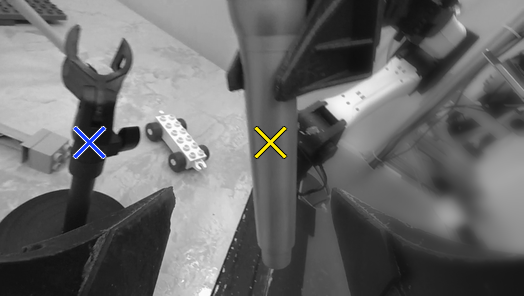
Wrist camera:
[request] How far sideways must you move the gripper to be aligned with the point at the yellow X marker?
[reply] About 1.1 cm to the right.
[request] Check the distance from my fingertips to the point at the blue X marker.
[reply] Roughly 11.4 cm.
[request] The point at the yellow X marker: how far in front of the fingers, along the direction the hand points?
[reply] Approx. 3.4 cm.
